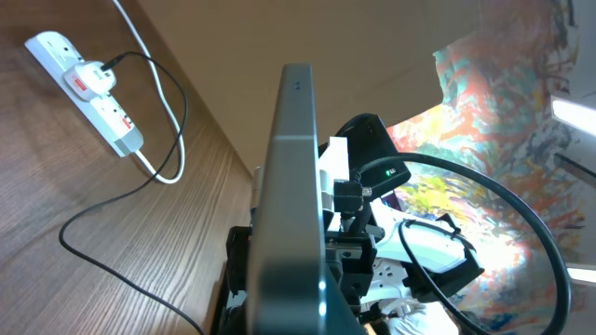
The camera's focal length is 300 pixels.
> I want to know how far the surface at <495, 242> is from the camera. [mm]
2979 mm or so.
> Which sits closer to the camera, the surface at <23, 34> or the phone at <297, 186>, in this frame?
The phone at <297, 186> sits closer.
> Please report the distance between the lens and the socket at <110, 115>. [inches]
About 19.1 in from the camera.
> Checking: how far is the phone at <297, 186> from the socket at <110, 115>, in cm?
Close to 52.0 cm.
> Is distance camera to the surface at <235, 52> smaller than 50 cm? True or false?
false
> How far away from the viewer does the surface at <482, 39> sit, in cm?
Depth: 213.2 cm.
